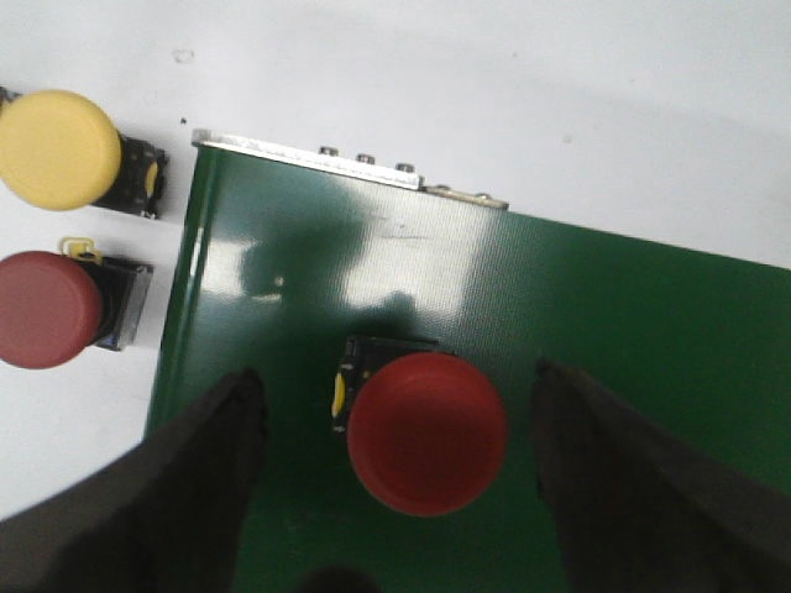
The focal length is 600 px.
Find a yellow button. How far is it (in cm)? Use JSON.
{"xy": [58, 141], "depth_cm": 19.5}
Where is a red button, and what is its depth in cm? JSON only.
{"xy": [427, 431], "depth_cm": 14.7}
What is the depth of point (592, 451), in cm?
9.7
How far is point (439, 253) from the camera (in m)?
0.219
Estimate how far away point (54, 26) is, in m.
0.262
